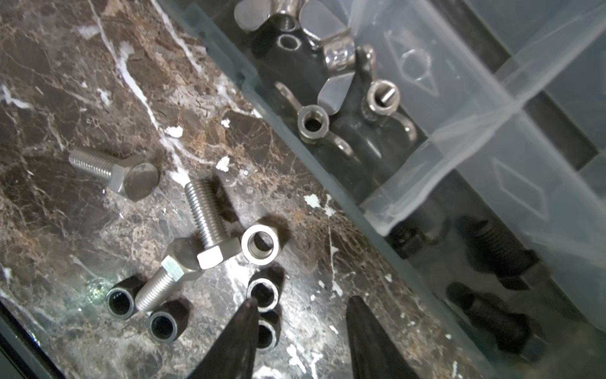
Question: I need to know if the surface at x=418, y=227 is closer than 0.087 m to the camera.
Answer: no

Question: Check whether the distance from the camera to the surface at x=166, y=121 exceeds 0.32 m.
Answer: no

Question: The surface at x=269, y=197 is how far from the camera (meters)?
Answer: 0.14

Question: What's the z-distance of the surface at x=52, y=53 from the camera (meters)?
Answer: 0.15

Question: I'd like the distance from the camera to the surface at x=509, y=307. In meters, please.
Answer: 0.13

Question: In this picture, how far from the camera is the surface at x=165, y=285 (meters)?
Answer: 0.13

